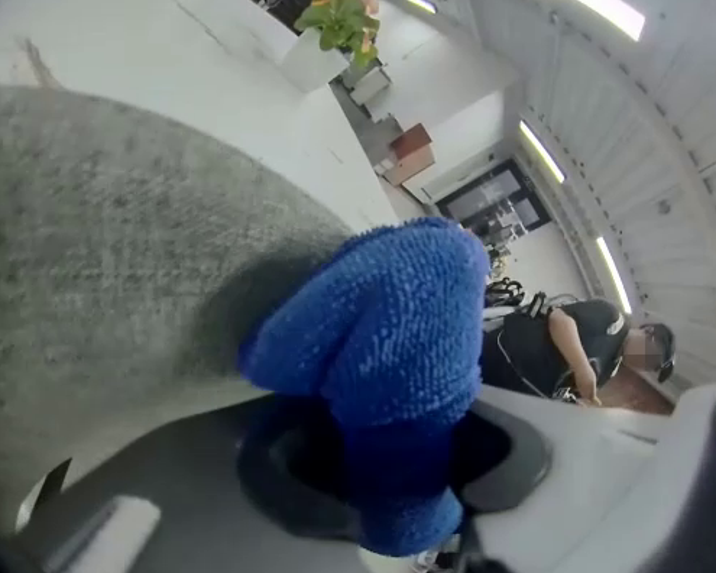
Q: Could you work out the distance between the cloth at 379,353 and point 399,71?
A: ~4695 millimeters
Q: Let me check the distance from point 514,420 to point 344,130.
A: approx 364 millimeters
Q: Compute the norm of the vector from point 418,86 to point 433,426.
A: Roughly 4321 millimeters.
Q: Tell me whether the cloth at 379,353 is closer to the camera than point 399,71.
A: Yes.
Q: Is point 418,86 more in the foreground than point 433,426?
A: No.
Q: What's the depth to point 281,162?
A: Maybe 134 millimeters.
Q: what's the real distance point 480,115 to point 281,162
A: 4060 millimeters
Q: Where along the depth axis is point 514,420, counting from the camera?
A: Around 66 millimeters.
